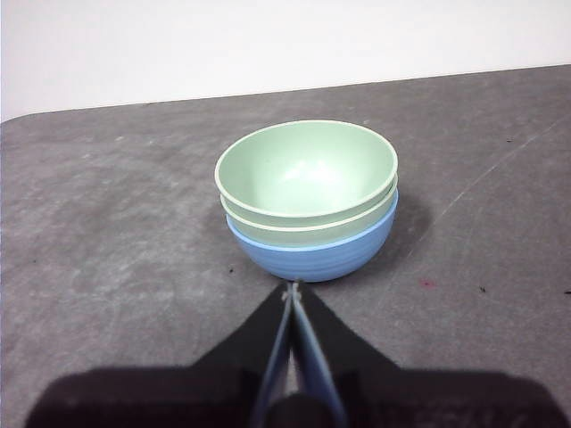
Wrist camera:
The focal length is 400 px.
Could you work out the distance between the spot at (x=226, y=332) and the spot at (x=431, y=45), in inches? 23.4 inches
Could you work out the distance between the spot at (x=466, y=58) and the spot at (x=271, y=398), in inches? 28.1 inches
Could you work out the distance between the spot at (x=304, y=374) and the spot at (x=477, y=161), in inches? 15.4 inches
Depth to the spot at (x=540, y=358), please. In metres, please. 0.234 metres
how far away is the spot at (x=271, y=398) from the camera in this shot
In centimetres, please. 9.0 centimetres
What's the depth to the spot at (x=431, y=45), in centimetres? 66.9 centimetres
